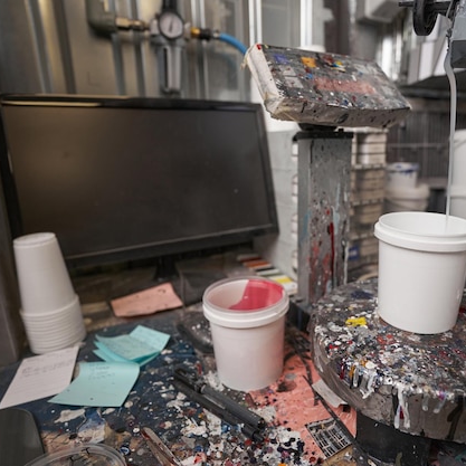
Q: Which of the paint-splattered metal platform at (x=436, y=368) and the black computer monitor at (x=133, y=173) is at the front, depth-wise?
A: The paint-splattered metal platform is nearer the lens.
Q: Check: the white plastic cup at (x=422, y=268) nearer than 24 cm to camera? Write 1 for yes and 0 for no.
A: 0
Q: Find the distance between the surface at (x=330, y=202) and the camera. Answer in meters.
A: Roughly 0.601 m from the viewpoint.
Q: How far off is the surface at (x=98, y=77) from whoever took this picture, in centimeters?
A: It's roughly 80.3 cm from the lens.
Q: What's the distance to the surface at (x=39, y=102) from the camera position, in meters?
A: It's about 0.659 m away.
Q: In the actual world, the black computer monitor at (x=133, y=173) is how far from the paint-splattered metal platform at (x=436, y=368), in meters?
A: approx 0.597 m
